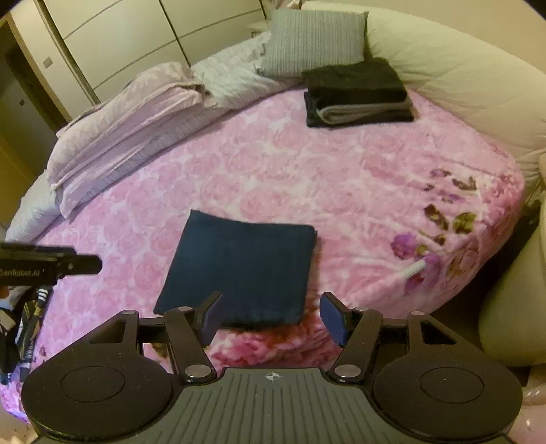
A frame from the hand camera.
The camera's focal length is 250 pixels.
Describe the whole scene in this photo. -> A bed is covered with a pink floral spread, with a dark piece of folded fabric lying in the middle and a stack of dark folded cloth near a grey striped pillow. Pale bedding is bunched along the left side beside white panelled furniture. Black gripper parts show along the bottom and at the left edge.
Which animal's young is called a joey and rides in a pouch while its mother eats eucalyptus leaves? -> The koala
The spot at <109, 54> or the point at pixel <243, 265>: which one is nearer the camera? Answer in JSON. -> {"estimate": "point at pixel <243, 265>"}
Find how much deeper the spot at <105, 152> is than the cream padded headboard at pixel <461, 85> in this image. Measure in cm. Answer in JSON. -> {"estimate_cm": 29.0}
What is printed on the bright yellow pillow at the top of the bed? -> The pillow at the top isn't yellow; it is grey with a striped texture.
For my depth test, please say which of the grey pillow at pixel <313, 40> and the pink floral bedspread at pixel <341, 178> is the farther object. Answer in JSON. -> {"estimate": "grey pillow"}
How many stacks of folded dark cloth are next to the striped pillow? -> One
